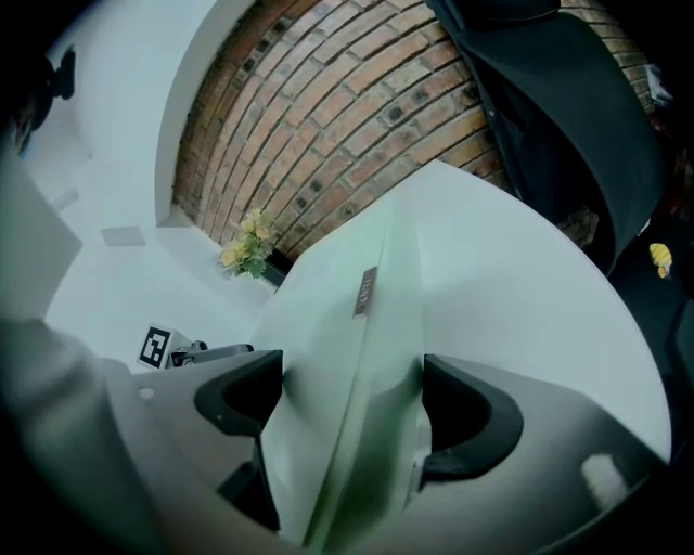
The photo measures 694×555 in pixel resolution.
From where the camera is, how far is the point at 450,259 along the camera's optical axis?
14.8 cm

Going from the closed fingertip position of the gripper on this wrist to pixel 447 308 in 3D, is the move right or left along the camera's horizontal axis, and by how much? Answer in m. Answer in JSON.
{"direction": "right", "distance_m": 0.087}

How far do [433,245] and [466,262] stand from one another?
54 millimetres

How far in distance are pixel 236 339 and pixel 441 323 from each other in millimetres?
808

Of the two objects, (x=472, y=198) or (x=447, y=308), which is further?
(x=472, y=198)

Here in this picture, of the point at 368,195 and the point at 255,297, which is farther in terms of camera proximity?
the point at 255,297

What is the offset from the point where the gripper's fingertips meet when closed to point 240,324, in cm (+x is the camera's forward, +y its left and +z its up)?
(54.5, 49.2, -18.1)

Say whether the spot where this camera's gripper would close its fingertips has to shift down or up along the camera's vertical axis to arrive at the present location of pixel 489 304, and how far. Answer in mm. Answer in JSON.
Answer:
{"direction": "up", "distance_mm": 31}

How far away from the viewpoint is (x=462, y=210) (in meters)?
0.172

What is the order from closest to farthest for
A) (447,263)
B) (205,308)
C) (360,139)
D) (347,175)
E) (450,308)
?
1. (450,308)
2. (447,263)
3. (360,139)
4. (347,175)
5. (205,308)

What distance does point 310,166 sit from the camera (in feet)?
1.339

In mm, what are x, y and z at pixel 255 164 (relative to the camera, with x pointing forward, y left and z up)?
(417, 295, 344)

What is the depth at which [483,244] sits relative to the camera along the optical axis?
0.127 m

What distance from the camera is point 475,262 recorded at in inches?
4.85

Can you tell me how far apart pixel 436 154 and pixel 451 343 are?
442mm

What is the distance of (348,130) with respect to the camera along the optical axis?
331mm

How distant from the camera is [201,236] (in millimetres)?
640

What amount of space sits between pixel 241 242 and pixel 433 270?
465mm

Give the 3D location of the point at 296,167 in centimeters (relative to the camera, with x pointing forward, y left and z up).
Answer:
(41.5, 15.3, 30.9)

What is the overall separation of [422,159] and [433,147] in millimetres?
41

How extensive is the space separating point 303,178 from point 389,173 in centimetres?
24.9

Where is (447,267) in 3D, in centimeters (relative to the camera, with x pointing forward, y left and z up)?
(14.5, -9.6, 0.6)

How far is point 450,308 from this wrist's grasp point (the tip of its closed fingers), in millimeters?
93

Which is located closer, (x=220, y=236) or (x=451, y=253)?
(x=451, y=253)

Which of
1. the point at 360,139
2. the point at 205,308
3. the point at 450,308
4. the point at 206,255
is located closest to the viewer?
the point at 450,308

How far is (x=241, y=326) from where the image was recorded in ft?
2.136

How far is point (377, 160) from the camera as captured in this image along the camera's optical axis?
1.221ft
